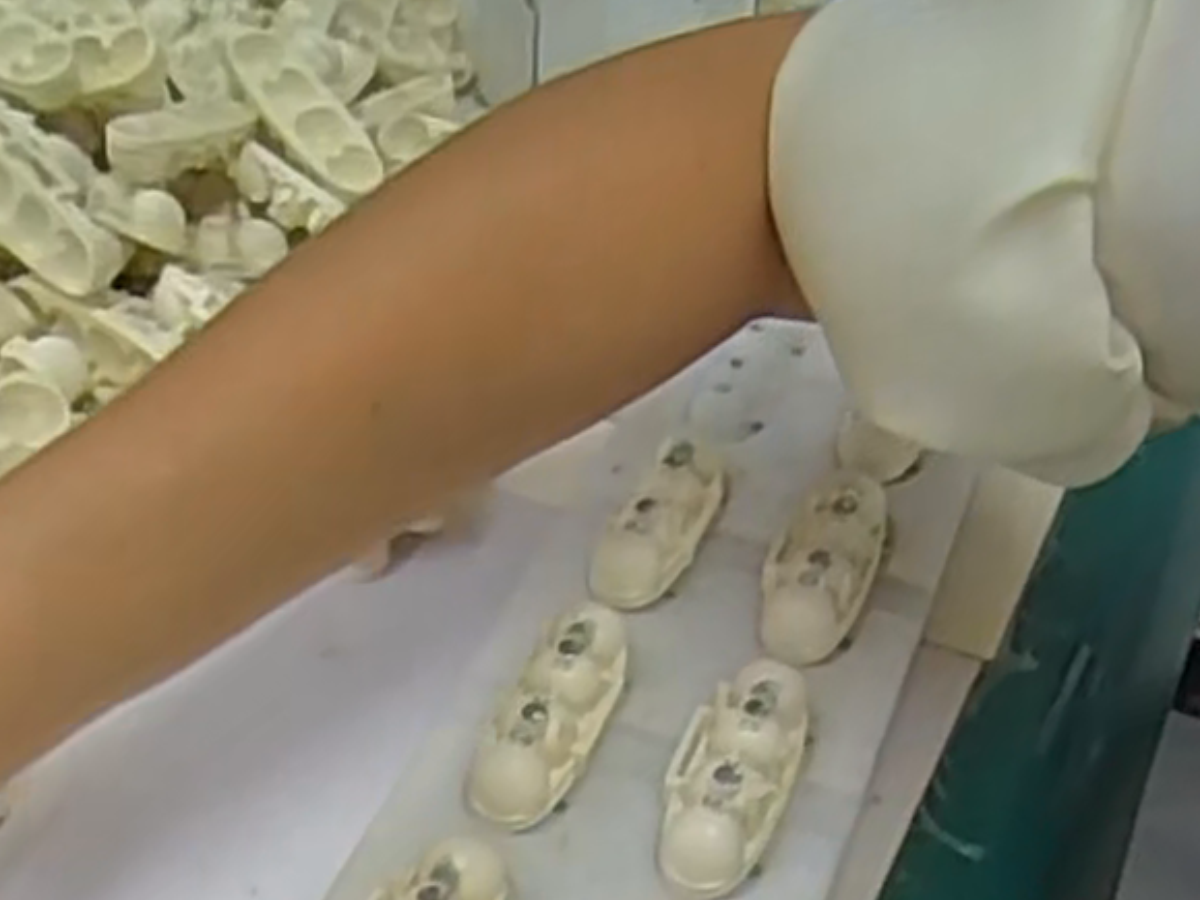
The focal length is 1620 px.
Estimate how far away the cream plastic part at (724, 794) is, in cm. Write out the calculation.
Endpoints: (774, 662), (686, 898)
True size ≈ 5.7 cm
Size in the image = √((774 - 686)² + (898 - 662)²) = 252 px
Depth = focal length × true size / size in the image = 1620 × 5.7 / 252 = 36.6 cm
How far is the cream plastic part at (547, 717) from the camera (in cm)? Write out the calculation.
Endpoints: (605, 607), (495, 826)
True size ≈ 5.7 cm
Size in the image = √((605 - 495)² + (826 - 607)²) = 245 px
Depth = focal length × true size / size in the image = 1620 × 5.7 / 245 = 37.7 cm
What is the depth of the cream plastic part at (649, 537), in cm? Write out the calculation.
Endpoints: (702, 446), (614, 610)
True size ≈ 4.9 cm
Size in the image = √((702 - 614)² + (610 - 446)²) = 186 px
Depth = focal length × true size / size in the image = 1620 × 4.9 / 186 = 42.7 cm
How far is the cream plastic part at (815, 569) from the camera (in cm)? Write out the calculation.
Endpoints: (859, 474), (783, 664)
True size ≈ 5.2 cm
Size in the image = √((859 - 783)² + (664 - 474)²) = 205 px
Depth = focal length × true size / size in the image = 1620 × 5.2 / 205 = 41.1 cm
